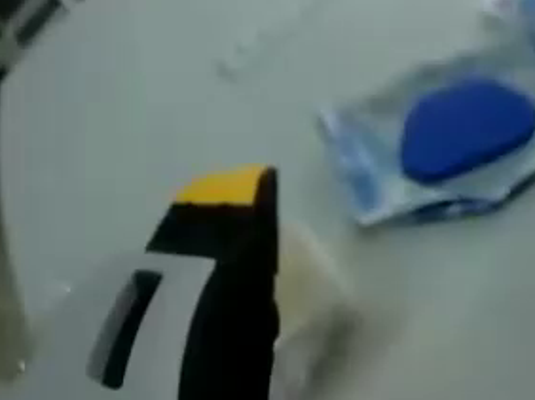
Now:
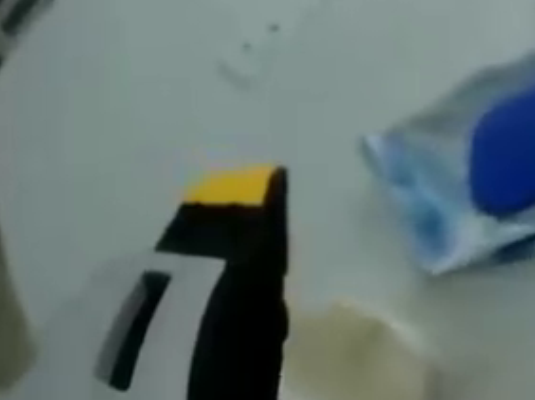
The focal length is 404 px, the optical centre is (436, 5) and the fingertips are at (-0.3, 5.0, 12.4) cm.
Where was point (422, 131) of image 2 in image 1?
[366, 112]
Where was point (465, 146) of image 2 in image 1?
[400, 126]
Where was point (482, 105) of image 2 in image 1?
[419, 93]
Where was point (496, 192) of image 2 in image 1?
[421, 163]
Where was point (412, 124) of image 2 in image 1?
[360, 105]
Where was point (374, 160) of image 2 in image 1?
[328, 134]
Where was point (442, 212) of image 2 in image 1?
[374, 176]
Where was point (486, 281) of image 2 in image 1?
[406, 236]
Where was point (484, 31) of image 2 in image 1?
[432, 38]
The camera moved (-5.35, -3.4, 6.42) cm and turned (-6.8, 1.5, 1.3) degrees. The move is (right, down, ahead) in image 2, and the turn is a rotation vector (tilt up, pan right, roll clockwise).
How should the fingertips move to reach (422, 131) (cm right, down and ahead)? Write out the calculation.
Same point in image 1: (366, 112)
Lens distortion: small
Without the rotation = (366, 112) rotated by (6.8, -1.5, -1.3) degrees = (359, 64)
Parallax in y = 64 - 131 = -67 px
Pixels from centre = 64 - 5 = 59 px
Depth = (focal length * move down - pixels from centre * move ahead) / parallax = (404 * (-3.4) - 59 * 6.42) / (-67) = (-1373.6 - 378.78) / (-67) = -1752.38 / (-67) = 26.2 cm
Right of the camera ~ -1.0 cm
Down from the camera ~ 8.5 cm
From the fingertips = (right, down, depth) - fingertips = (-1.0, 8.5, 26.2) - (-0.3, 5.0, 12.4) = (-0.7, 3.5, 13.8) cm
Between the fingers? no
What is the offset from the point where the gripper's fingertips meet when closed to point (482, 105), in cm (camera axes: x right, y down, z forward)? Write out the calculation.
Same point in image 1: (419, 93)
Lens distortion: small
Without the rotation = (419, 93) rotated by (6.8, -1.5, -1.3) degrees = (410, 44)
Parallax in x = 410 - 482 = -72 px
Pixels from centre = 410 - 436 = -26 px
Depth = (focal length * move right - pixels from centre * move ahead) / parallax = (404 * (-5.35) - (-26) * 6.42) / (-72) = (-2161.4 - (-166.92)) / (-72) = -1994.48 / (-72) = 27.7 cm
Right of the camera ~ 3.3 cm
Down from the camera ~ 7.0 cm
From the fingertips = (right, down, depth) - fingertips = (3.3, 7.0, 27.7) - (-0.3, 5.0, 12.4) = (3.6, 2.0, 15.3) cm
Between the fingers? no
